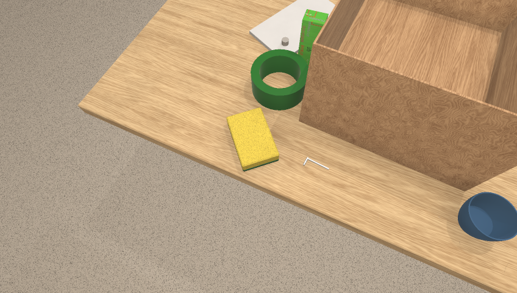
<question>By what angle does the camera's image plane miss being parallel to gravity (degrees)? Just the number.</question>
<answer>64</answer>
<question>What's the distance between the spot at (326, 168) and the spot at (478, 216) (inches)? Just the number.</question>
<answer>9.5</answer>
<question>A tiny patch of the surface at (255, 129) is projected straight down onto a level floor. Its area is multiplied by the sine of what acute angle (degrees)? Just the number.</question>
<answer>90</answer>
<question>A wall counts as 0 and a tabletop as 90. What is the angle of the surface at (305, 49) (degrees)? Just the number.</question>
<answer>0</answer>
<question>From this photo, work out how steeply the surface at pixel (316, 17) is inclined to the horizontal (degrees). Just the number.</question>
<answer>0</answer>
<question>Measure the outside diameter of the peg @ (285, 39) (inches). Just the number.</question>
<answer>0.6</answer>
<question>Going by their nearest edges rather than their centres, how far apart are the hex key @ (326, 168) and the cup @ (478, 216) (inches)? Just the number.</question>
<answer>8.0</answer>
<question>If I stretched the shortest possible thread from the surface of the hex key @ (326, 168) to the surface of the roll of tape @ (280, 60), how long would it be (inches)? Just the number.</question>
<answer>4.1</answer>
